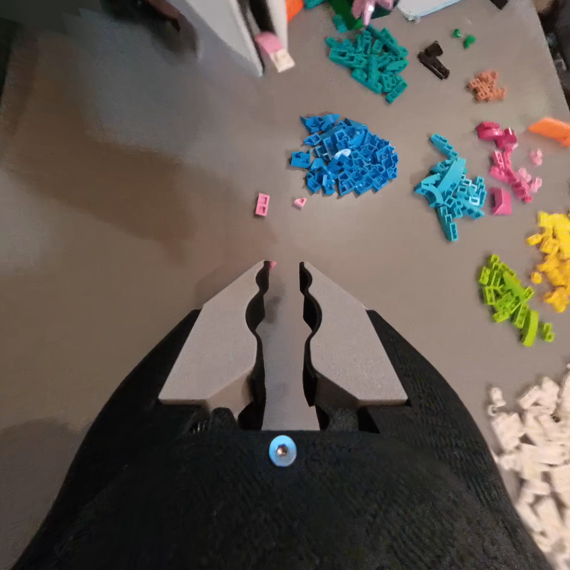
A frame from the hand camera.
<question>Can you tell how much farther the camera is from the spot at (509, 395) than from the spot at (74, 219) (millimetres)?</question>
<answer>55 mm.</answer>
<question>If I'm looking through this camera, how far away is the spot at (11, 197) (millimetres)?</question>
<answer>139 mm.</answer>
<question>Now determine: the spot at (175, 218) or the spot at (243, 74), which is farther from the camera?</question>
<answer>The spot at (243, 74).</answer>
